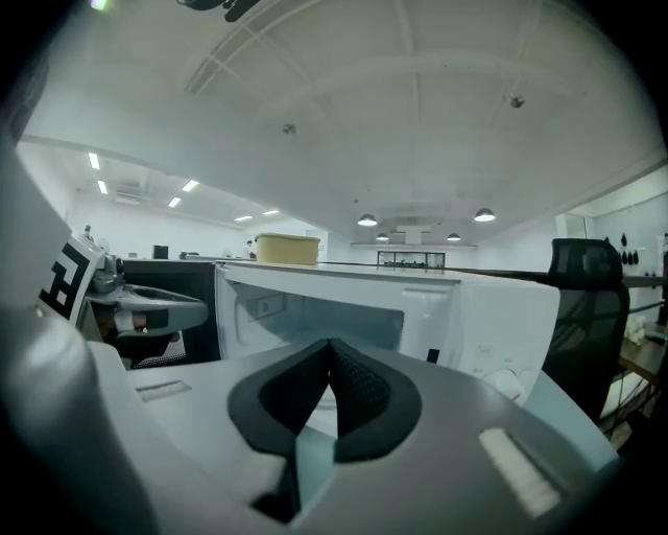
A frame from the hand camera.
In this picture, how far from the camera is the spot at pixel (407,133)?
A. 130 cm
B. 237 cm
=> B. 237 cm
For the log: distance between the spot at pixel (284,180) and the spot at pixel (276,327)?
A. 343 cm
B. 1902 cm
C. 607 cm
D. 1075 cm
=> A. 343 cm
Which is farther from the spot the photo was taken from, the spot at pixel (283,166) or the spot at pixel (247,310)?
A. the spot at pixel (283,166)
B. the spot at pixel (247,310)
=> A. the spot at pixel (283,166)
Using depth, how far is the spot at pixel (247,310) from the spot at pixel (384,152)?
A. 384 cm
B. 113 cm
C. 208 cm
D. 711 cm
=> A. 384 cm
